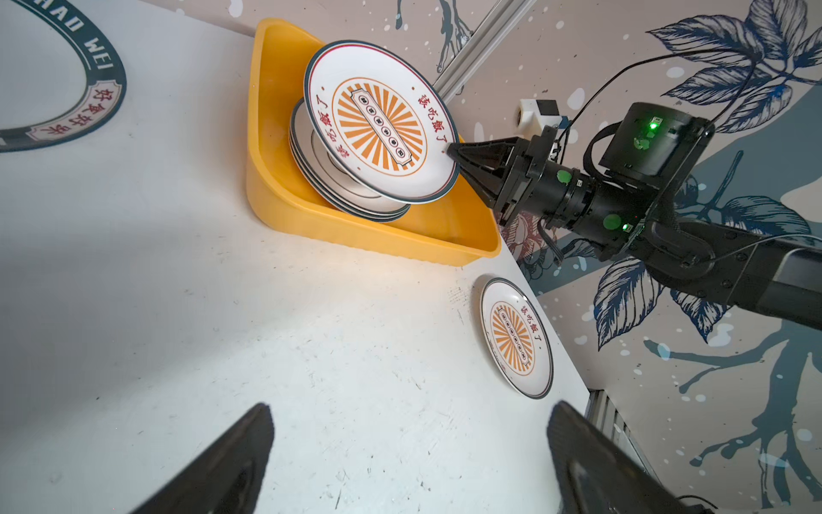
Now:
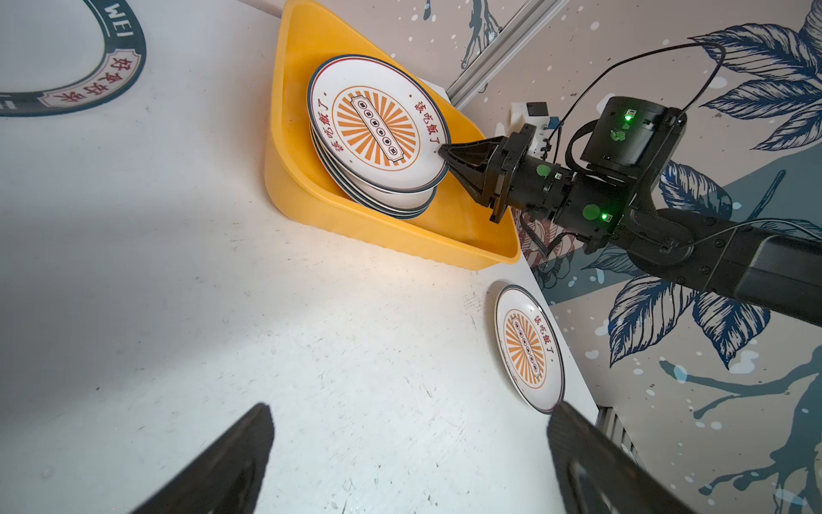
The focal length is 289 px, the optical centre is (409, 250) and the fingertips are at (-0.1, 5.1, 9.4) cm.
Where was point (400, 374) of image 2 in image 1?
[388, 370]
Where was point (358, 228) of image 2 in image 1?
[340, 234]
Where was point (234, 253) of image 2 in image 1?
[221, 265]
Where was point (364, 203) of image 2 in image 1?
[346, 210]
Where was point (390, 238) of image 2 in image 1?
[373, 241]
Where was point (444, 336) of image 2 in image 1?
[431, 330]
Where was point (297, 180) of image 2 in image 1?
[277, 194]
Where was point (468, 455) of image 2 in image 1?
[459, 442]
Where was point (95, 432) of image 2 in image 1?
[97, 438]
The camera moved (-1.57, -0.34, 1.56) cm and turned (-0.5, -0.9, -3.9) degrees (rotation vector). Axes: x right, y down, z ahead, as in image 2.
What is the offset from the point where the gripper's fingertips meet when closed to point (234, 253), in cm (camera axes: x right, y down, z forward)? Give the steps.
Same point in image 1: (221, 265)
Lens distortion: small
Without the rotation = (221, 265) rotated by (0.5, 0.9, 3.9) degrees = (227, 250)
Shift in x = 227 - 234 = -7 px, too small to triangulate
Depth by eye ≈ 23.1 cm
Right of the camera = (x - centre x) × depth / focal length = (234 - 409) × 23.1 / 289 = -14.0 cm
Down from the camera = (y - centre y) × depth / focal length = (253 - 250) × 23.1 / 289 = 0.2 cm
Offset = (right, down, depth) - fingertips = (-14.0, 0.2, 23.1) - (-0.1, 5.1, 9.4) = (-13.9, -4.9, 13.7) cm
If I closed now, would that point be between the fingertips? no
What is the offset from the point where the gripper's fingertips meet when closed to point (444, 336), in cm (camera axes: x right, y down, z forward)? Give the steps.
Same point in image 1: (431, 330)
Lens distortion: small
Without the rotation = (431, 330) rotated by (0.5, 0.9, 3.9) degrees = (430, 329)
Shift in x = 430 - 444 = -14 px
Pixels from centre = 430 - 409 = 21 px
Depth = (focal length × move right - pixels from centre × move ahead) / shift = (289 × (-1.57) - 21 × 1.56) / (-14) = (-453.73 - 32.76) / (-14) = -486.49 / (-14) = 34.7 cm
Right of the camera ≈ 4.3 cm
Down from the camera ≈ 9.6 cm
Offset = (right, down, depth) - fingertips = (4.3, 9.6, 34.7) - (-0.1, 5.1, 9.4) = (4.4, 4.5, 25.3) cm
If I closed now, would that point be between the fingertips? no
